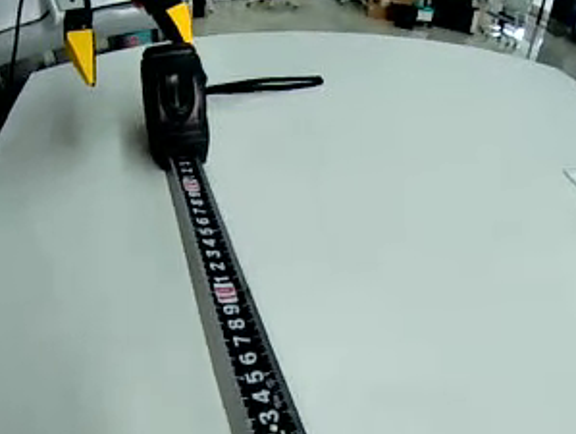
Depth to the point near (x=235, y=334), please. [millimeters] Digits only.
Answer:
187
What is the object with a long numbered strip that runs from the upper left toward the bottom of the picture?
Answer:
It is a tape measure.
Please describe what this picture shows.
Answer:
A black tape measure with its tape extended lies on a pale tabletop, with yellow-tipped gripper fingers visible at the top left and a cluttered room in the background.
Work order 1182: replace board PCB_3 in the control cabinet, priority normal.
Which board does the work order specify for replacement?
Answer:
PCB_3
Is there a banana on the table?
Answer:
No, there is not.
